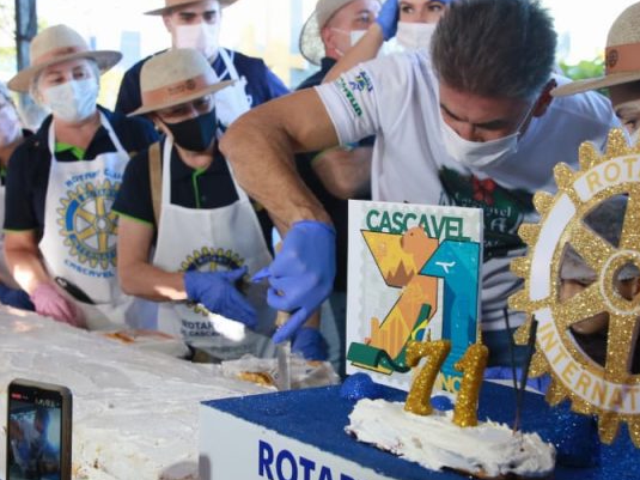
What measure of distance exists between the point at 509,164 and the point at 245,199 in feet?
3.31

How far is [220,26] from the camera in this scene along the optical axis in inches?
153

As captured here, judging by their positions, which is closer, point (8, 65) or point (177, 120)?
point (177, 120)

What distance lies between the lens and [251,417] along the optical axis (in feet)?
3.93

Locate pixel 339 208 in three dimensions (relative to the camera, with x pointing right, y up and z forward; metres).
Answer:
(0.05, 0.09, 2.75)

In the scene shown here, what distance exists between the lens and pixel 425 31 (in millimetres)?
2608

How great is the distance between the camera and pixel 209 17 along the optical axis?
383 cm

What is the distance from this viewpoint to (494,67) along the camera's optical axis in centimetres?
186

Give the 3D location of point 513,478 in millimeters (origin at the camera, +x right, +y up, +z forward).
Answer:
(193, -237, 973)

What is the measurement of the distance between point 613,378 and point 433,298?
342 millimetres

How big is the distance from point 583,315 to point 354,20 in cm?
251

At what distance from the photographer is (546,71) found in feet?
6.30

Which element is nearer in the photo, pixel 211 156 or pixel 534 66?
pixel 534 66

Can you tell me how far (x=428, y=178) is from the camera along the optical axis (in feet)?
7.26

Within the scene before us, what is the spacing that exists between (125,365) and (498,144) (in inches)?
36.1

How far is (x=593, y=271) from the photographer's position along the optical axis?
106cm

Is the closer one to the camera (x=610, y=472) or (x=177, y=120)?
(x=610, y=472)

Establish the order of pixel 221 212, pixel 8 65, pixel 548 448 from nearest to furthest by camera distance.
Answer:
pixel 548 448 < pixel 221 212 < pixel 8 65

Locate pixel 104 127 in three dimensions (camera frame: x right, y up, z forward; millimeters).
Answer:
(-812, 424, 3576)

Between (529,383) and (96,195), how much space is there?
2172mm

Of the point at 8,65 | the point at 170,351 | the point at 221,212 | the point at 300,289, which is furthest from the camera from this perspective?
the point at 8,65

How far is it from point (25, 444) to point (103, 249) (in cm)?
231

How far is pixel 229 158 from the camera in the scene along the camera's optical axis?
229cm
